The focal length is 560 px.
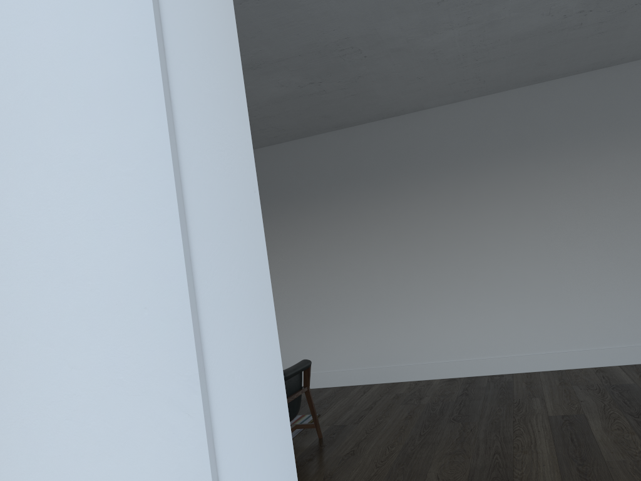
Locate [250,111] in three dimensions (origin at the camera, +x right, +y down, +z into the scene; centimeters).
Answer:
(-74, -136, 587)

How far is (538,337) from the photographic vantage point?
6263 millimetres

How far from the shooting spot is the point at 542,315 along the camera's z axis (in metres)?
6.25

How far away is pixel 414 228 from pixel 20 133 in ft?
18.1

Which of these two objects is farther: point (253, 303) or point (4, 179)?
point (4, 179)

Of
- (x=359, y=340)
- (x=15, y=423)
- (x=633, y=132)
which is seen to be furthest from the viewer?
(x=359, y=340)

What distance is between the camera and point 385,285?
6848 millimetres

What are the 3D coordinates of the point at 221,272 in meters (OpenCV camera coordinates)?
(-0.20, 0.06, 1.14)

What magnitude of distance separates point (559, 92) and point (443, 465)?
4439 mm

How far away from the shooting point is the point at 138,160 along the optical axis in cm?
149

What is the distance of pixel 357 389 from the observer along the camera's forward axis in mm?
6691

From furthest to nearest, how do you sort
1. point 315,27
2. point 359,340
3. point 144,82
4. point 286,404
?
1. point 359,340
2. point 315,27
3. point 144,82
4. point 286,404

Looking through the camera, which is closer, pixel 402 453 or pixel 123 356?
pixel 123 356

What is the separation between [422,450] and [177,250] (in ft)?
10.9

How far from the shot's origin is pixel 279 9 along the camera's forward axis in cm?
378

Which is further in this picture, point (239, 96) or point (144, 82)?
point (144, 82)

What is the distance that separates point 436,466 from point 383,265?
333cm

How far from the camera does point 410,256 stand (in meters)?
6.76

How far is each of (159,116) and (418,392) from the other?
5228 millimetres

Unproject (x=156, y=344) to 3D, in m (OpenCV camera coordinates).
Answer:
(-0.43, 0.27, 1.46)

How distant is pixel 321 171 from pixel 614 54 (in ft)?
11.5

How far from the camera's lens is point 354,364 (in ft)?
22.8

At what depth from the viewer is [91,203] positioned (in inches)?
60.7
